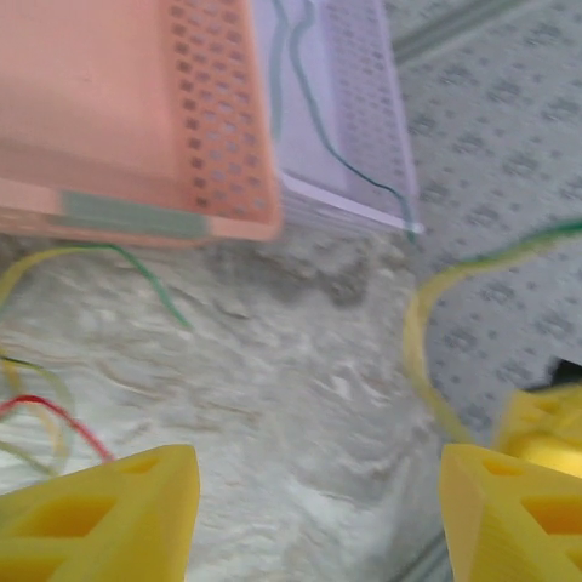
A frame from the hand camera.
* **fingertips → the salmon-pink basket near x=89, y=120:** 285 millimeters.
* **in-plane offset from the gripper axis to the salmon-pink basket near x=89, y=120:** 143 millimeters to the left / 41 millimeters up.
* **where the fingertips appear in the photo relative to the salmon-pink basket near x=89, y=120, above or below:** Below.
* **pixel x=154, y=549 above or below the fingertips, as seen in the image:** Below.
